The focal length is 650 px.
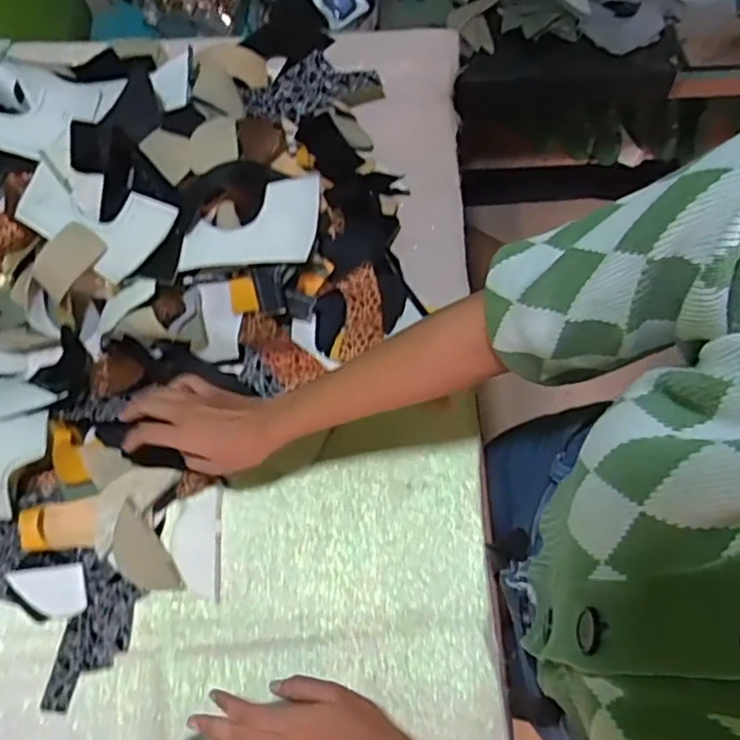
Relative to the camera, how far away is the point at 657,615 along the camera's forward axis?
0.278 m

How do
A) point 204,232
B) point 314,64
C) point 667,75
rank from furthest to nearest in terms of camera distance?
point 667,75 > point 314,64 > point 204,232

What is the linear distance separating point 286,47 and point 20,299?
0.582 meters

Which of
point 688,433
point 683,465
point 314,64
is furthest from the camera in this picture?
point 314,64

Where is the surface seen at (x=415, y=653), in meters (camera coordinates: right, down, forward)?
(0.044, 0.276, 0.638)

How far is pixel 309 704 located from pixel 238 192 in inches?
18.75

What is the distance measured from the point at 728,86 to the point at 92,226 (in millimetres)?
963

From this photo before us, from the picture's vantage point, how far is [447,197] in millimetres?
805

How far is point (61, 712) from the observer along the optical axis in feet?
2.068

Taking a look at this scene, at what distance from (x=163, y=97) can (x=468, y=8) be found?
21.30 inches

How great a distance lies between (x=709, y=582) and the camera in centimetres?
25.8

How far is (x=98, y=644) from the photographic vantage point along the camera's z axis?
0.648 meters

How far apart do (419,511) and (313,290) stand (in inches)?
10.69

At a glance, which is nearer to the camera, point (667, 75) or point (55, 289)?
point (55, 289)

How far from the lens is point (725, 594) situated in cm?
25.0

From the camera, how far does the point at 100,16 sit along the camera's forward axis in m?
1.103

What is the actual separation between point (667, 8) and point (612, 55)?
0.121 metres

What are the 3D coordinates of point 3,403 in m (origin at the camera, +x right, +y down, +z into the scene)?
(-0.376, 0.034, 0.676)

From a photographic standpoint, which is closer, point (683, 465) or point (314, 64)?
point (683, 465)

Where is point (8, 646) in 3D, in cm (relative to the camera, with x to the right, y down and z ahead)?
(-35.9, 27.4, 65.5)

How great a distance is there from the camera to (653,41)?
1.000 m

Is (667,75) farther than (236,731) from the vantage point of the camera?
Yes

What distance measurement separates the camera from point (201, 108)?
2.405 ft
